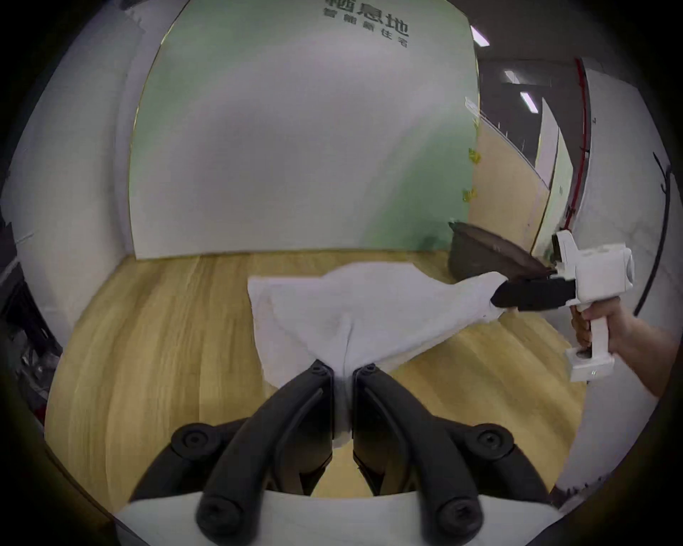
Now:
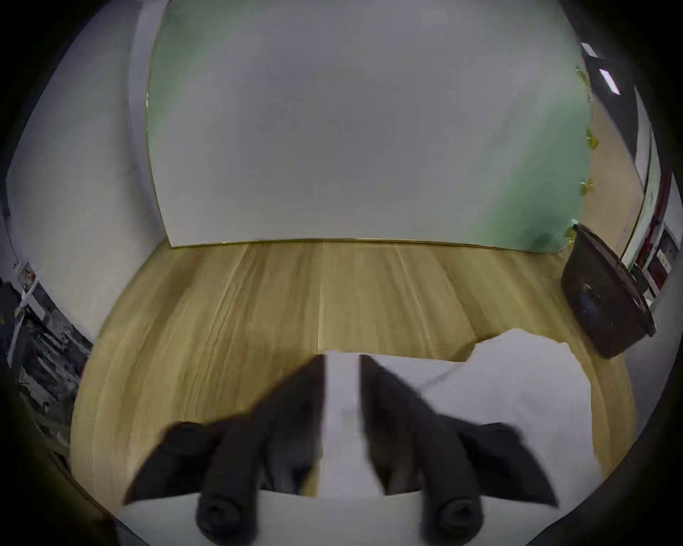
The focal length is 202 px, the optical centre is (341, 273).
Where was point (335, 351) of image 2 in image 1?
[267, 307]
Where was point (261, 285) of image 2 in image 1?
[213, 280]
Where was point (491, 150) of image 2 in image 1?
[371, 181]
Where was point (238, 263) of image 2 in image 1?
[193, 269]
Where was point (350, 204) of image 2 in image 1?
[272, 226]
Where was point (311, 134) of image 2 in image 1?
[248, 179]
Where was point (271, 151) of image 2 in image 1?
[221, 189]
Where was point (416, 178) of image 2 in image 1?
[316, 206]
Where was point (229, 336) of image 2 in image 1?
[195, 307]
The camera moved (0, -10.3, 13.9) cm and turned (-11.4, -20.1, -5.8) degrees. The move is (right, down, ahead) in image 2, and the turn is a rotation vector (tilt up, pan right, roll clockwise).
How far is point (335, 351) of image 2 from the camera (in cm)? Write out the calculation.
Same point in image 1: (267, 307)
Lens distortion: small
Without the rotation = (267, 307) rotated by (11.4, 20.1, 5.8) degrees = (341, 262)
Shift in y = 262 − 351 = -89 px
Pixels from centre = 262 − 273 = -11 px
Depth = (focal length × move down − pixels from centre × move ahead) / shift = (202 × (-10.3) − (-11) × 13.9) / (-89) = (-2080.6 − (-152.9)) / (-89) = -1927.7 / (-89) = 21.7 cm
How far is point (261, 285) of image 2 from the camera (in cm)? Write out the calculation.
Same point in image 1: (213, 280)
Lens distortion: too large to triangulate
Estimated depth ≈ 28.0 cm
